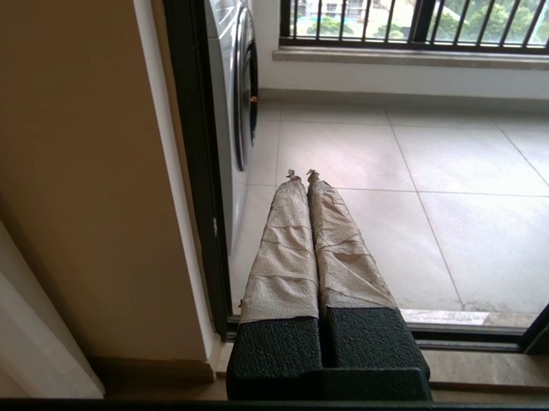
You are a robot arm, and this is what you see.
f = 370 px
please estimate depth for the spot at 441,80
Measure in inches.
84.9 in
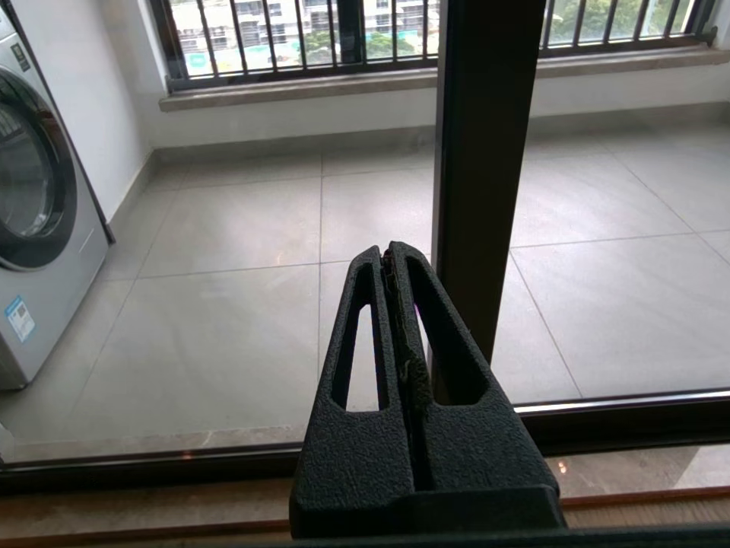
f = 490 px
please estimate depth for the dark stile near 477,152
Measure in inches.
22.8 in
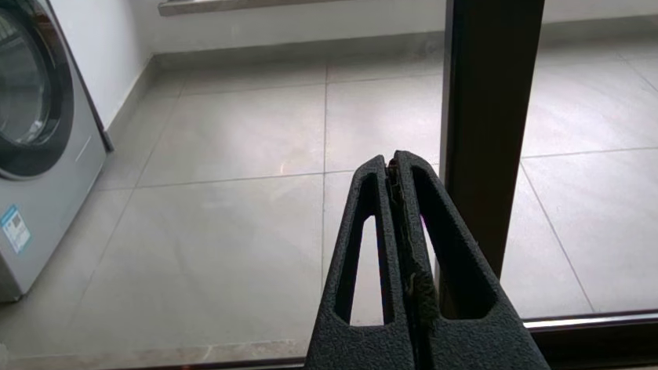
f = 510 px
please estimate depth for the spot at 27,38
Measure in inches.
53.1 in
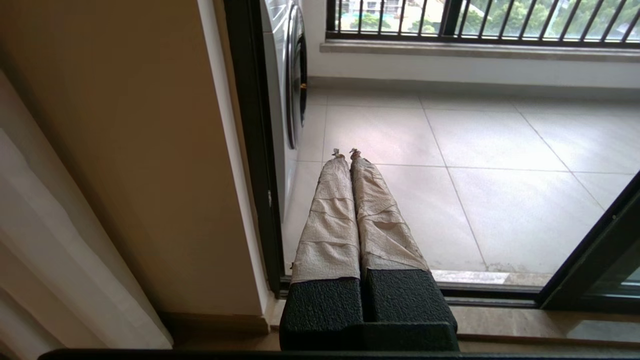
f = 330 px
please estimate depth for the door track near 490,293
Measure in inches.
40.1 in
